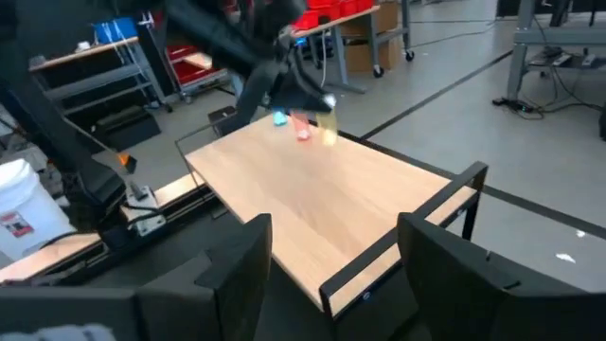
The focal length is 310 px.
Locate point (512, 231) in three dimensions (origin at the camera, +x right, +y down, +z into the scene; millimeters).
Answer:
(1017, 290, 1475)

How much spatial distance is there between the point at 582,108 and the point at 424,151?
1230mm

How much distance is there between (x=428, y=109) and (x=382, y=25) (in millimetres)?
1245

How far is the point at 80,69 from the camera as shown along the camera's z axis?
3.356m

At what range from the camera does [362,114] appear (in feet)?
9.333

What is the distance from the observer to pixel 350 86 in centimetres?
332.1

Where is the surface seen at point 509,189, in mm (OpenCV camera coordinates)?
(1160, 100, 1706)

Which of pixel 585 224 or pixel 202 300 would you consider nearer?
pixel 202 300

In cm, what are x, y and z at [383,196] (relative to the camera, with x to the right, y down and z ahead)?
(8.6, 2.7, 33.4)

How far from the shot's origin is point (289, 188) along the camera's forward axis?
38.6 centimetres

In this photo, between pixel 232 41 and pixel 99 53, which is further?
pixel 99 53

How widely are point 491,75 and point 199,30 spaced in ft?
11.250

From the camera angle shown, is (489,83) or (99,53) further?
(99,53)

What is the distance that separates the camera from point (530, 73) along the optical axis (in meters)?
2.732

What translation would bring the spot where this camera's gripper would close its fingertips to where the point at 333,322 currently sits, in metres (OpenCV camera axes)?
(0.012, 0.098, 0.126)

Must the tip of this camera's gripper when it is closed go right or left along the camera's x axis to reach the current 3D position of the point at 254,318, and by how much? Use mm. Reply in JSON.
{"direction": "left", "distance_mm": 24}

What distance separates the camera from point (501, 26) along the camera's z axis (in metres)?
4.217

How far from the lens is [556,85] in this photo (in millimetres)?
2496

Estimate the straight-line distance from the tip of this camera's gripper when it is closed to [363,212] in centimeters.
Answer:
21.8

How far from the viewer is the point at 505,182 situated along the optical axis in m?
1.763

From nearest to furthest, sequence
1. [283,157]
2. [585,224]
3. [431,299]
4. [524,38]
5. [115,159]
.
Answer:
[431,299] → [283,157] → [585,224] → [524,38] → [115,159]

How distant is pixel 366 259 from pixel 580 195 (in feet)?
6.331

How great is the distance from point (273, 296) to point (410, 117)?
8.147 feet

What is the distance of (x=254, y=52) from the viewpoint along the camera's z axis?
0.338m

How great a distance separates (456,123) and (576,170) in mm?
845

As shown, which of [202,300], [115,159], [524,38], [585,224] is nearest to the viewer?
[202,300]

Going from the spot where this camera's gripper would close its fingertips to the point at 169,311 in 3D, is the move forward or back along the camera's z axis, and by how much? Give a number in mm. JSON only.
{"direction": "back", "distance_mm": 67}
